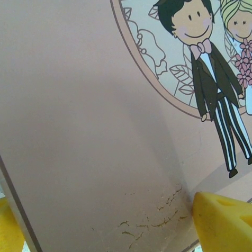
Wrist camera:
Question: Where does the tin at pixel 94,132 sit laterally compared with the fingertips (centimeters)?
Answer: left: 0.6 centimeters

Question: In the wrist-mounted camera's frame, is an up or a down shift needed to point at the tin at pixel 94,132?
Answer: up

